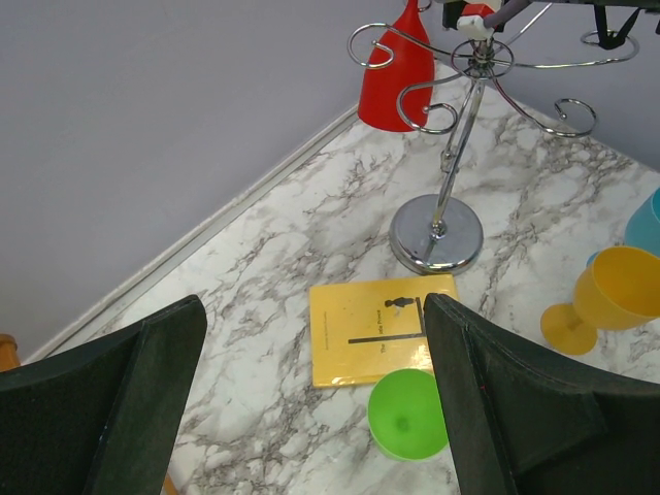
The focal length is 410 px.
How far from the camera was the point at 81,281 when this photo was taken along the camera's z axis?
1.966 ft

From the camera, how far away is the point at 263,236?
0.680 meters

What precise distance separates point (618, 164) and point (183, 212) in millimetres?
748

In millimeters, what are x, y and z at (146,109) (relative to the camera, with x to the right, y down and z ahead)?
(-238, -182, 511)

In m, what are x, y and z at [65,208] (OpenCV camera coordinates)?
(-0.342, -0.056, 0.511)

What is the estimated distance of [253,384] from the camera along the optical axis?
563 millimetres

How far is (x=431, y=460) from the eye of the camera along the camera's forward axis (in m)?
0.501

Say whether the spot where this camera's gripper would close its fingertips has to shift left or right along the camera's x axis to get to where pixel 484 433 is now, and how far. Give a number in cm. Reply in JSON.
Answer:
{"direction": "right", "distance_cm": 4.2}

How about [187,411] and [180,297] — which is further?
[180,297]

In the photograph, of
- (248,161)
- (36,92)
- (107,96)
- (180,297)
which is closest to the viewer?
(36,92)

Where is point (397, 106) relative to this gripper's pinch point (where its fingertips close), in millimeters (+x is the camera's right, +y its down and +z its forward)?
(73, -169, 267)

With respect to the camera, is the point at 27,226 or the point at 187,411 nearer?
the point at 27,226

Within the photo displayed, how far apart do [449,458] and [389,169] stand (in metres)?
0.467

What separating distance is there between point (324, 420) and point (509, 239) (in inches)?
15.55

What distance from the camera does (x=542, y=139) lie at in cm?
73.3

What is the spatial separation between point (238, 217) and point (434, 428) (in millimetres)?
468

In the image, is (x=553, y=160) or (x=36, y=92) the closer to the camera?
(x=36, y=92)

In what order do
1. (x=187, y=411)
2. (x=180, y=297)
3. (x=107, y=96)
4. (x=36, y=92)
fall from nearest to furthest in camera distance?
(x=36, y=92)
(x=107, y=96)
(x=187, y=411)
(x=180, y=297)

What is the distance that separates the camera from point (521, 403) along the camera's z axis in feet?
0.249

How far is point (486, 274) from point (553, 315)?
0.107 meters

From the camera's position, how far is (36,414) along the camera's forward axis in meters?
0.064

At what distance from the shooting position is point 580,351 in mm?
549

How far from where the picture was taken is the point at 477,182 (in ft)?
2.295

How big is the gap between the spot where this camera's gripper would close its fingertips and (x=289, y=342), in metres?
0.456

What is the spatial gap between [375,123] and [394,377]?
27.9cm

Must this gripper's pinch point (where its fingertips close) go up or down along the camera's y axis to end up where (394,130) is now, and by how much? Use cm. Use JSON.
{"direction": "up", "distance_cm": 15.7}

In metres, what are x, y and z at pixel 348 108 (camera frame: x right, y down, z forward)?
(0.029, -0.289, 0.810)
